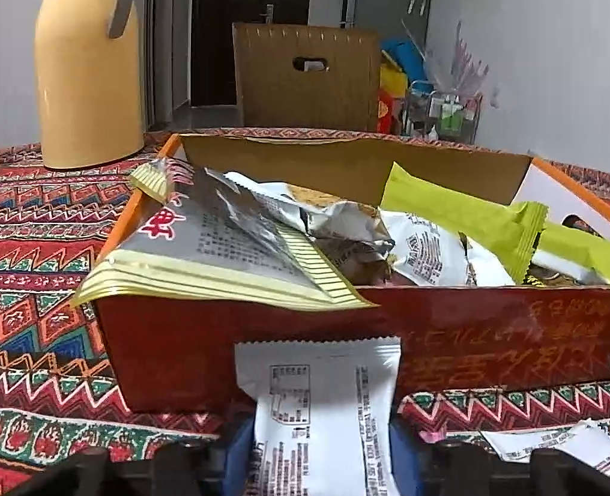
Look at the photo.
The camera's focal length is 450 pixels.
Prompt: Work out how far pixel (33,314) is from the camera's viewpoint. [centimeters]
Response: 24.6 cm

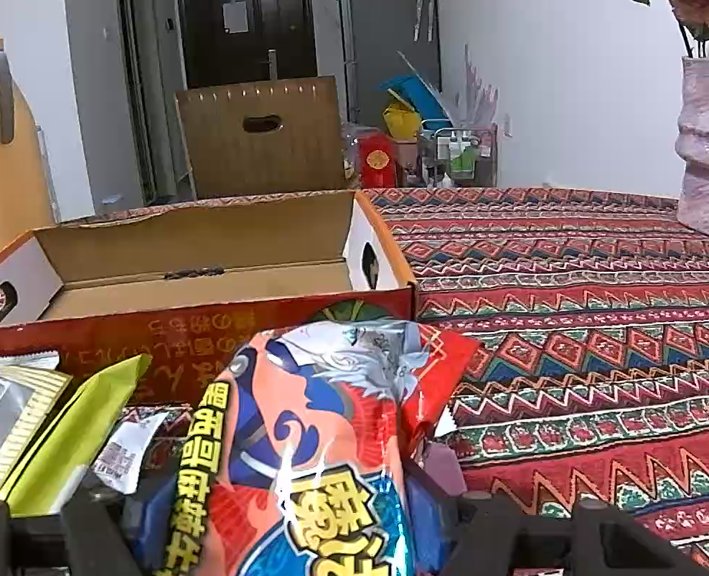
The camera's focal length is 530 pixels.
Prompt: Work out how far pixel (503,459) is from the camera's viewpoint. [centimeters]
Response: 25.9 cm

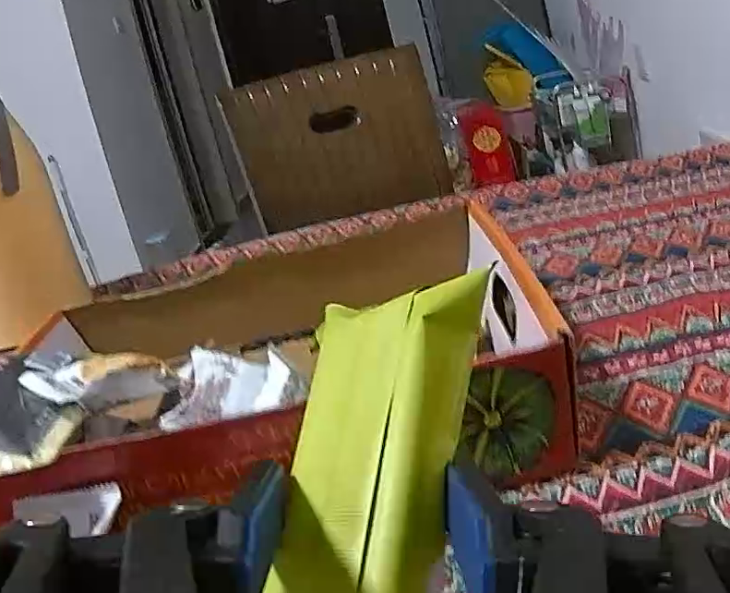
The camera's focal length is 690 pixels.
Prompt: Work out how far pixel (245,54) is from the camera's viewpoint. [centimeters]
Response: 472.6 cm

